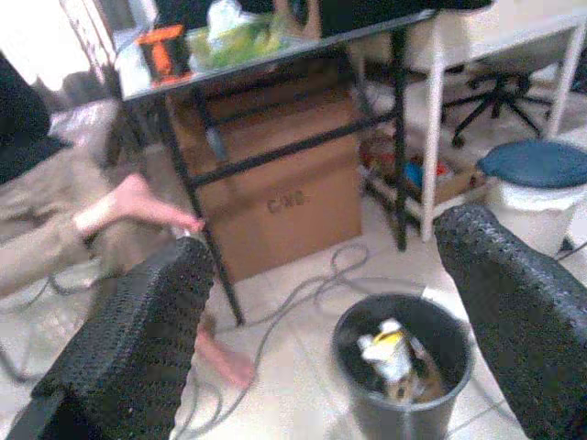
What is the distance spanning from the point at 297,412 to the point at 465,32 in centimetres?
100.0

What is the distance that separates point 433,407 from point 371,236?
2.415 feet

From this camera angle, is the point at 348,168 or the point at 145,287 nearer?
the point at 145,287

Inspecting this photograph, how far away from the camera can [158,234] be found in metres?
0.83

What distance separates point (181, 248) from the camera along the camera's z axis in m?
0.09

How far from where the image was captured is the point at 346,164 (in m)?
1.13

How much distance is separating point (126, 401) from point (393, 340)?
0.77 metres

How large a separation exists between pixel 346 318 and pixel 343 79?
59.7cm

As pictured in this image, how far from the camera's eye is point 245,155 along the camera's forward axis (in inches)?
39.52

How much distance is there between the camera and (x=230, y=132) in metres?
0.96

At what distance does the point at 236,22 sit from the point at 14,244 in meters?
0.60

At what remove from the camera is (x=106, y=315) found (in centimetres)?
6.8

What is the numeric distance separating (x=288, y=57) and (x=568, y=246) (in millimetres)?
985

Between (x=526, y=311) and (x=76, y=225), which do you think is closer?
(x=526, y=311)

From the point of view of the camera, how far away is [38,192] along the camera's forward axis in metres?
0.86

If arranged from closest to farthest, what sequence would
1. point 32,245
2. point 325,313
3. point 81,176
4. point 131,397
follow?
point 131,397 → point 32,245 → point 81,176 → point 325,313

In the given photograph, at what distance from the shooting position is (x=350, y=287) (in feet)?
3.69

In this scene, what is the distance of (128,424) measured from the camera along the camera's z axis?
6.2cm

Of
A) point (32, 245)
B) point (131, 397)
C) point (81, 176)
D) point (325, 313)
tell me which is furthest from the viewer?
point (325, 313)

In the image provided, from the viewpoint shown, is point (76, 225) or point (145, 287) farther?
point (76, 225)

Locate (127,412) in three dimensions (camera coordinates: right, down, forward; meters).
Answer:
(-0.028, 0.032, 0.062)

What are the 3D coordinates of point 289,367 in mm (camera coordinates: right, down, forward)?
(-15, 376, 955)

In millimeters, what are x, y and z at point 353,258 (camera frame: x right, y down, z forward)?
(190, 123, 1222)
